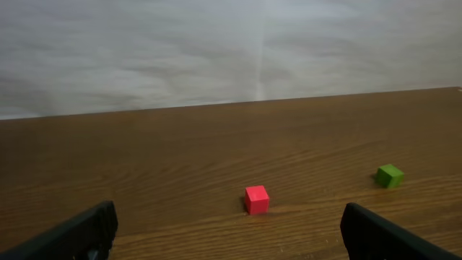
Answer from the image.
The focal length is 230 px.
Quick one: is the green cube at <388, 176> leftward of the tool tip?
No
If the end effector travels 20 centimetres straight along where it's pointed, does it stop short of the red cube at <257, 198>?
No
How far in front of the end effector tip, along its axis, is the green cube at <388, 176>? No need to be exact. Write numbers in words.
Twenty-four centimetres
Does the red cube at <257, 198> lie left or right of the jaws?
Right
